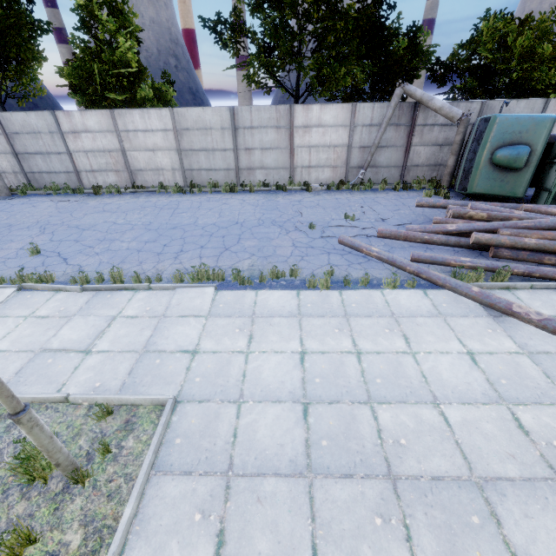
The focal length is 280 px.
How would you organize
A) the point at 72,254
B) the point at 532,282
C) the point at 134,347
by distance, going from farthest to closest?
the point at 72,254 → the point at 532,282 → the point at 134,347

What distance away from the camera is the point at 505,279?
22.0 ft

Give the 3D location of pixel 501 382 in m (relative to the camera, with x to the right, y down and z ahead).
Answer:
(3.61, 1.69, 4.49)

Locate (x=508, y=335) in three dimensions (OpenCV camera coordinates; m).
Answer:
(4.45, 1.11, 5.36)

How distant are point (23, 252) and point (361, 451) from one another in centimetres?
1107

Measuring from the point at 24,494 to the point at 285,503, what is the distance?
3125 millimetres

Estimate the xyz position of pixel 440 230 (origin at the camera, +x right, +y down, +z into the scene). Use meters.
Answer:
(5.01, -1.46, 8.59)

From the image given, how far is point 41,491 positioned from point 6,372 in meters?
2.61

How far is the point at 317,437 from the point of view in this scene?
3824 millimetres

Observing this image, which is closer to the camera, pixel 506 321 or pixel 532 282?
pixel 506 321

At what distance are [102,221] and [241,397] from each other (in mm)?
10235

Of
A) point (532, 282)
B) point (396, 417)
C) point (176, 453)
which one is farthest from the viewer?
point (532, 282)

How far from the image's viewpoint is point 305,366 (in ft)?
15.9

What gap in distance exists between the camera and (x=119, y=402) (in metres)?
4.27

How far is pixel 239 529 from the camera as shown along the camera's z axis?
3.02 meters

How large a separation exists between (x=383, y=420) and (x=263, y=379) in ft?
6.26

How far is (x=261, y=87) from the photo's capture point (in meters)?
16.2

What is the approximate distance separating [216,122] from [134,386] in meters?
13.0

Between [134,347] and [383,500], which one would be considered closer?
[383,500]

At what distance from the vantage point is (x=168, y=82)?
15.4 meters

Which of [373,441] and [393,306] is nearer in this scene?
[373,441]

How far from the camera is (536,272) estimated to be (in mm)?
6707

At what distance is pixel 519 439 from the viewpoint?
3.75 meters
